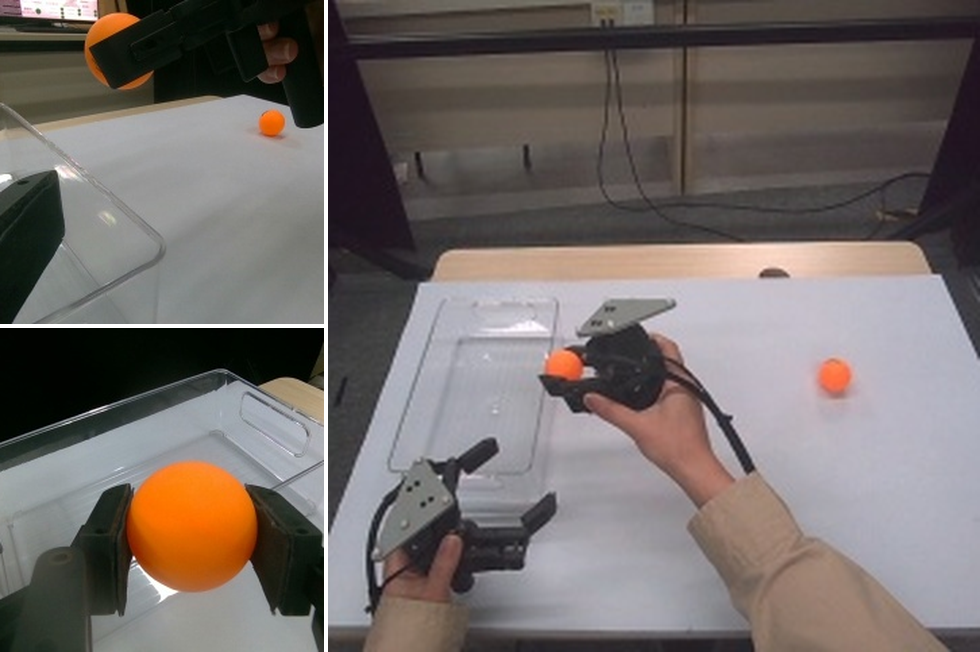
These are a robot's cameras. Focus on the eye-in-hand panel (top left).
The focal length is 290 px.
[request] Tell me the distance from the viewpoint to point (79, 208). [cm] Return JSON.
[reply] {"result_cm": 18.0}
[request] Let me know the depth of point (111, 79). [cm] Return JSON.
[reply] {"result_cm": 14.6}
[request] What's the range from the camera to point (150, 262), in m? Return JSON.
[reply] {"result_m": 0.106}
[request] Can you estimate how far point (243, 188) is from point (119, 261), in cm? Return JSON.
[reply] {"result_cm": 19.6}
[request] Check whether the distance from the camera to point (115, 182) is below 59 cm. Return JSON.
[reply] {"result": true}
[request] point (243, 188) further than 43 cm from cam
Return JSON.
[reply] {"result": false}
